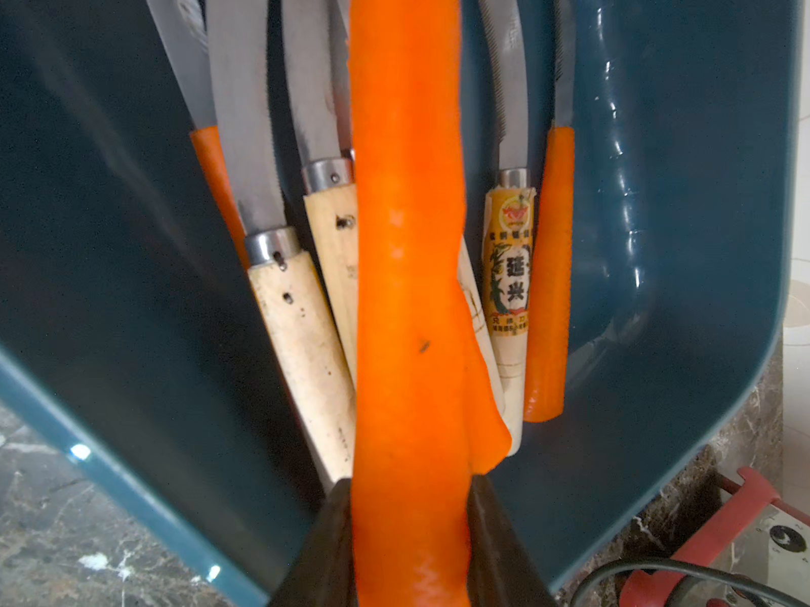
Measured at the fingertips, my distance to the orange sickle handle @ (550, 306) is 0.116 m.
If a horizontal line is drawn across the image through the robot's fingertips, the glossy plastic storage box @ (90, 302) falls above it.
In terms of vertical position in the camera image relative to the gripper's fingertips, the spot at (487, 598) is further down.
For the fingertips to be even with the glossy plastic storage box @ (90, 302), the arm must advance 0.008 m.
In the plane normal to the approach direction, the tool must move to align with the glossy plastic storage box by 0.076 m to the left and 0.052 m up.
